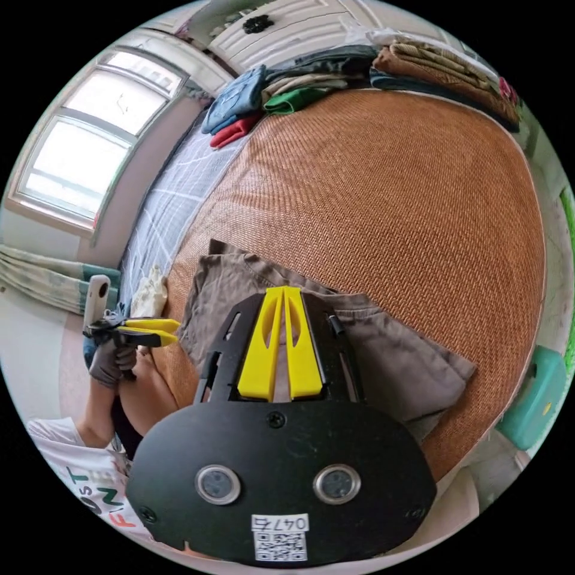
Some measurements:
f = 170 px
Does pixel (420, 338) appear deeper in the image than pixel (175, 404)?
a: Yes
b: No
Answer: b: No
I want to know how far pixel (387, 221) is from the camera.
a: 8.0 cm
b: 15.5 cm
c: 4.1 cm
d: 30.3 cm
Answer: b: 15.5 cm
camera to pixel (171, 292) distance pls
a: 52.0 cm
b: 36.2 cm
Answer: b: 36.2 cm
Find the distance between pixel (409, 180) and the camera.
a: 10.1 cm
b: 14.8 cm
Answer: b: 14.8 cm
Camera-to-pixel (229, 196) range?
a: 32.3 cm
b: 64.7 cm
c: 16.1 cm
Answer: a: 32.3 cm
